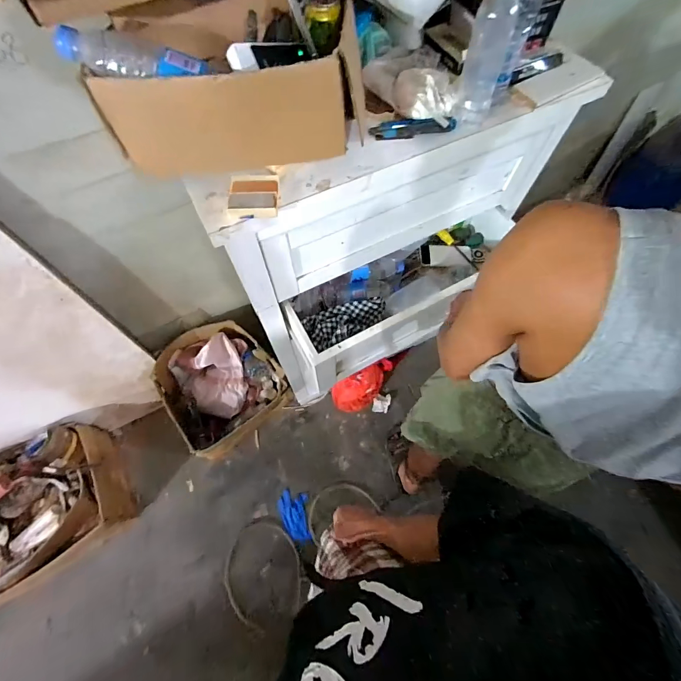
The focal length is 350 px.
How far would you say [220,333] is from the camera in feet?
4.69

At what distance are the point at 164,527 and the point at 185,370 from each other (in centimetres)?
60.5

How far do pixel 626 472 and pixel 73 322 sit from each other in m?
1.26

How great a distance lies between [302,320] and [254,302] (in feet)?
0.37

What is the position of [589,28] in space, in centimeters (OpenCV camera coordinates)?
(97.2, -122.0, 129.5)

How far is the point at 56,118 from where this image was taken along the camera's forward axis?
671mm

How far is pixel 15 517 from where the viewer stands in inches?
49.15

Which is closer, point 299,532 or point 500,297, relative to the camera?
point 500,297

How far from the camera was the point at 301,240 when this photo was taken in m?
0.64

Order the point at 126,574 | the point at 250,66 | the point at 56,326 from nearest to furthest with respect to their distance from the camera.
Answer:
the point at 250,66, the point at 56,326, the point at 126,574

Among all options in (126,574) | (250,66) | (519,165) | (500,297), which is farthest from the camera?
(126,574)

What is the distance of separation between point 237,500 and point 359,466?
0.51m

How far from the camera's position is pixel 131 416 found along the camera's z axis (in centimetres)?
154.0

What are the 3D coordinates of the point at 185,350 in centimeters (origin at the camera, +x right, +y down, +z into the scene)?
(-62.4, 3.5, 143.6)

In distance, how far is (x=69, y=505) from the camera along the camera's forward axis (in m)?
1.31

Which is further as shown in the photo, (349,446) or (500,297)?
(349,446)

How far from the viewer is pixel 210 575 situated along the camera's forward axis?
1.37 metres

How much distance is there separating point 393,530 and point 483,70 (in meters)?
0.74

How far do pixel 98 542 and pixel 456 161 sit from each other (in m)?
1.74

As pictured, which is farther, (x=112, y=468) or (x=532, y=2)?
(x=112, y=468)

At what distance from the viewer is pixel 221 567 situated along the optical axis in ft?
4.55

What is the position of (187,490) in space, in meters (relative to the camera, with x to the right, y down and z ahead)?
(-0.618, 0.603, 1.471)

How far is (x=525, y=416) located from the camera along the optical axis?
455mm
